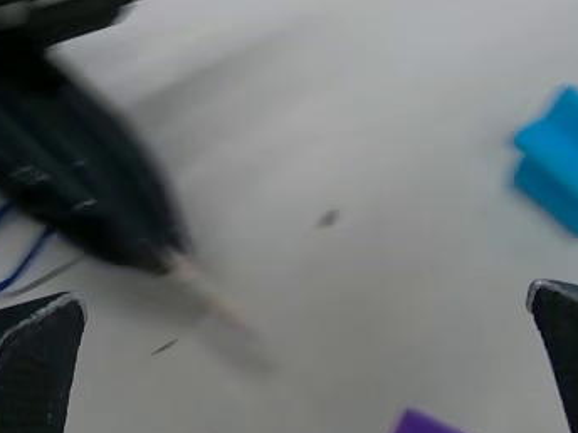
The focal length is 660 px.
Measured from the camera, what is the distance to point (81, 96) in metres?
0.161

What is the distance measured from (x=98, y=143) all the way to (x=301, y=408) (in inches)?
3.07

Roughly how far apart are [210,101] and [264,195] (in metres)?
0.049

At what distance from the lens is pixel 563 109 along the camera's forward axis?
0.189m

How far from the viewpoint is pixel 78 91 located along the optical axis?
16.2 cm

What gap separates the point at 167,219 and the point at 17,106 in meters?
0.044

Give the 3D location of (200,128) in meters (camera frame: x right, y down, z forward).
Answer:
(-0.029, -0.029, 0.217)

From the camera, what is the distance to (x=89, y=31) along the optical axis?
0.606 feet

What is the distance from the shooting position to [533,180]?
0.196 metres

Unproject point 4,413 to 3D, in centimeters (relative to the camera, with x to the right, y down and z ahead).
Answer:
(-3.1, 2.1, 6.8)

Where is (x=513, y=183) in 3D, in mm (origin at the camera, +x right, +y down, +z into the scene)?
(67, -10, 203)

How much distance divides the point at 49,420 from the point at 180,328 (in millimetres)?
82

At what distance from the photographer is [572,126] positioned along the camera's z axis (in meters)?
0.187

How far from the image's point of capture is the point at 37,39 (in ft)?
0.554

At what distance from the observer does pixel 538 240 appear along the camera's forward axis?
18.8 centimetres

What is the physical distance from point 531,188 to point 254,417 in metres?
0.108

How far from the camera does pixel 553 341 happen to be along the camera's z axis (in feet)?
0.318
